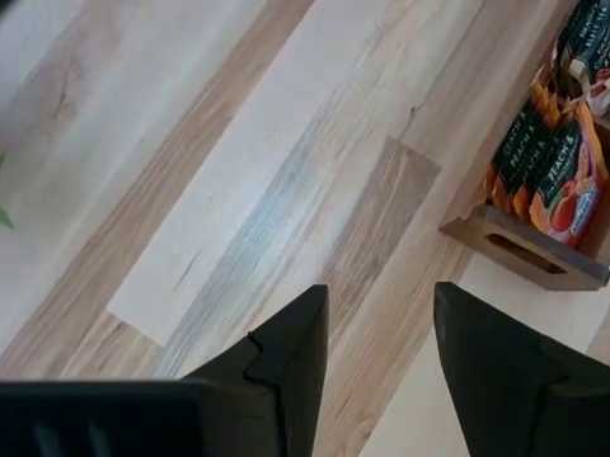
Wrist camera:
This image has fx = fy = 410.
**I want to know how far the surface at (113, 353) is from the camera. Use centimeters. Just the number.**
25.5

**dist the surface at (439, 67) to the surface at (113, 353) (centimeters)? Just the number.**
27.0

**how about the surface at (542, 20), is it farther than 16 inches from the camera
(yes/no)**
No

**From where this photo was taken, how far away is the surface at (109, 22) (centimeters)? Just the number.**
28.5

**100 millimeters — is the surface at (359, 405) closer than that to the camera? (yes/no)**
No

